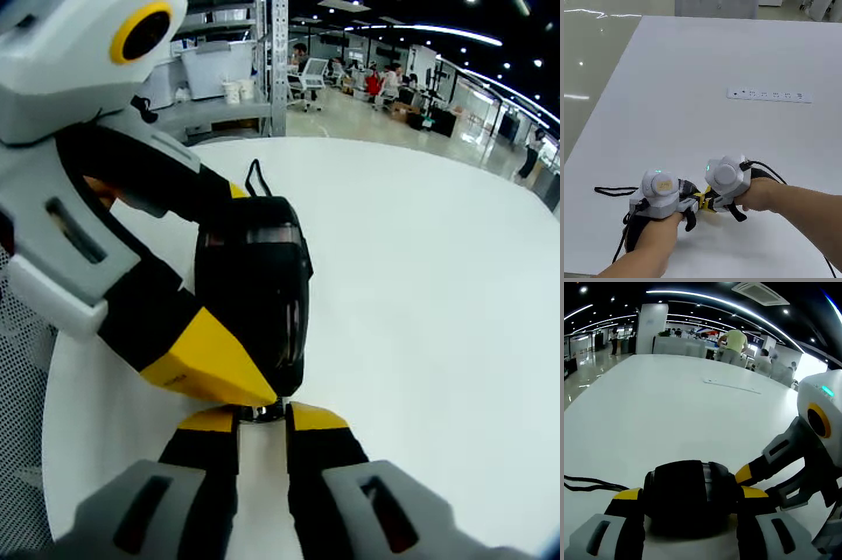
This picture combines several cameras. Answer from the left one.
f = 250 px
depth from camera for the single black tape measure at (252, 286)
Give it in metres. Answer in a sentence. Looking through the camera, the single black tape measure at (252, 286) is about 0.084 metres away.
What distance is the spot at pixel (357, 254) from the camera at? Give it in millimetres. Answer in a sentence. The camera is separated from the spot at pixel (357, 254) by 202 millimetres.
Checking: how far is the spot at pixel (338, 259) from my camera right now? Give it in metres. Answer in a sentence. The range from the camera to the spot at pixel (338, 259) is 0.197 metres.
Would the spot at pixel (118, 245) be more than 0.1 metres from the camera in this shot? no
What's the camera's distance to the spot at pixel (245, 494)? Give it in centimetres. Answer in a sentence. The spot at pixel (245, 494) appears at a camera distance of 9.3 centimetres.
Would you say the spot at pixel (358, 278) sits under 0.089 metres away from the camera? no
